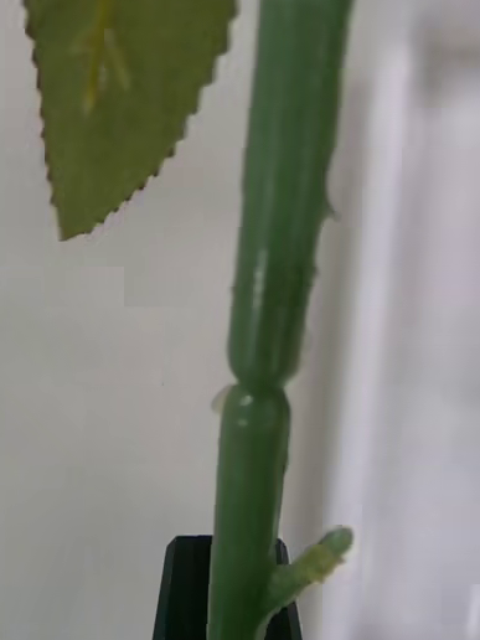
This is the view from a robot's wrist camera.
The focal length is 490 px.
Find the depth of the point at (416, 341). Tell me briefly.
Looks like 22.7 centimeters.
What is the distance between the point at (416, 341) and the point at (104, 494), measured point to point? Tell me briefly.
roughly 19.1 centimeters
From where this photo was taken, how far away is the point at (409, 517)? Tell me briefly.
Estimated at 23.3 centimeters.
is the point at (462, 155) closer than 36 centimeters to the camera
Yes.
